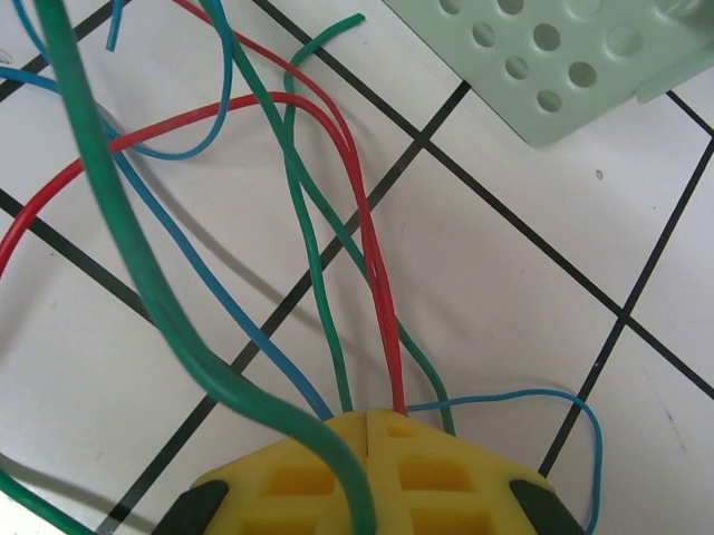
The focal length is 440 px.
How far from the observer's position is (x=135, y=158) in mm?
128

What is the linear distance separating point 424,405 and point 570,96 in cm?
10.5

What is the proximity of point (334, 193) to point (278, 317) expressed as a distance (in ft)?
0.142

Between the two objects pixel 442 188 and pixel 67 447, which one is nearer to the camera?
pixel 67 447

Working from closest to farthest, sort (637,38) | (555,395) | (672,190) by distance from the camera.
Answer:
(637,38) < (555,395) < (672,190)

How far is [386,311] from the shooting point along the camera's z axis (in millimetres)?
137

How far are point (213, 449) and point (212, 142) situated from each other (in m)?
0.090

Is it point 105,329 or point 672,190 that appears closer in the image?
point 105,329

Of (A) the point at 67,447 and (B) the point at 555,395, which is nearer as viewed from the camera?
(A) the point at 67,447

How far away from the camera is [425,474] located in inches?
2.76

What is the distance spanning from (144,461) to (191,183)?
0.079 metres

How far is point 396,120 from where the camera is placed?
152 millimetres

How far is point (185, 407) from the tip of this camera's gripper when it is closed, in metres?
0.056

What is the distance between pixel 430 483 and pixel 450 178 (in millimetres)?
109

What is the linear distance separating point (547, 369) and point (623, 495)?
0.166 ft

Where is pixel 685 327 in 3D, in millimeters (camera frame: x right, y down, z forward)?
(128, 21, 169)

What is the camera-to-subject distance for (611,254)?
166mm

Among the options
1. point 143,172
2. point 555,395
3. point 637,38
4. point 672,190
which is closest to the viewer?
point 637,38

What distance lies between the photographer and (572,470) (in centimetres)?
14.7

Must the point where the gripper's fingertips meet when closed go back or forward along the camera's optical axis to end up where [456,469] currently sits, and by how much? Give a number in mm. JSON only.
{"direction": "back", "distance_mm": 25}

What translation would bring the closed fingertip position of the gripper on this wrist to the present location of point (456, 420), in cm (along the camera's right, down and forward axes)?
(3.0, 1.3, 4.6)

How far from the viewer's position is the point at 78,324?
0.117 meters

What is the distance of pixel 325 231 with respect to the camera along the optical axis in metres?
0.139

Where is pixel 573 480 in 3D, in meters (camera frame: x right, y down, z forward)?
(0.073, 0.070, 0.146)

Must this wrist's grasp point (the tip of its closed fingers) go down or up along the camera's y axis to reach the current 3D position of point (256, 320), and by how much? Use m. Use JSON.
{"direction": "up", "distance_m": 0.020}

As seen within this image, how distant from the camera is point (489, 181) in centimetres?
15.8

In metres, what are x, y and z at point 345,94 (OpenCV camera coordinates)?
(-0.004, -0.060, 0.149)
